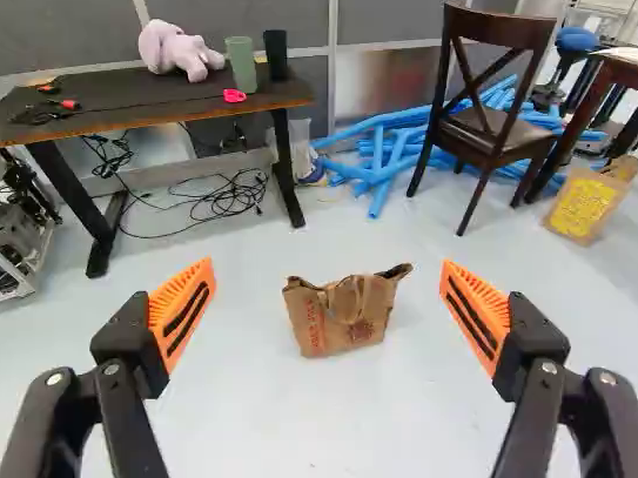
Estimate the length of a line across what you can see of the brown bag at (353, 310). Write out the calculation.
True size ≈ 33.1 cm
Endpoints: (289, 319), (393, 306)
Apparent size = √((393 − 289)² + (319 − 306)²) = 105 px
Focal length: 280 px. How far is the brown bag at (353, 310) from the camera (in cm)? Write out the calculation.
Depth = focal length × true size ÷ apparent size = 280 × 33.1 ÷ 105 = 88.3 cm
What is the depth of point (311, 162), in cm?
162.2
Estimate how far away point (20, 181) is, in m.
1.151
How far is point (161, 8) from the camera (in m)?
1.187
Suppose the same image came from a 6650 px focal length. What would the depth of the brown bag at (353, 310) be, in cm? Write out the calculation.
Depth = focal length × true size ÷ apparent size = 6650 × 33.1 ÷ 105 = 2096.3 cm
